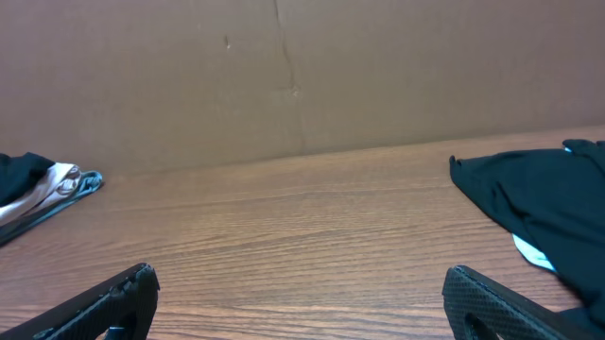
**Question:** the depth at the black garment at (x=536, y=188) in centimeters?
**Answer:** It's 37.6 cm away.

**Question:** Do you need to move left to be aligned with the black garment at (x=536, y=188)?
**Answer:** no

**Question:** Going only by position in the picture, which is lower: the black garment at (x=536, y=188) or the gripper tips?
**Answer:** The gripper tips are lower in the picture.

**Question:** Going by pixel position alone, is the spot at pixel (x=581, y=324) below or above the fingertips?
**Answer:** The spot at pixel (x=581, y=324) appears below the fingertips in the frame.

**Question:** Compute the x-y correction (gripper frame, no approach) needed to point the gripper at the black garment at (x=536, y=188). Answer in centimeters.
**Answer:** You'd move 29.1 cm to the right and 10.7 cm down.

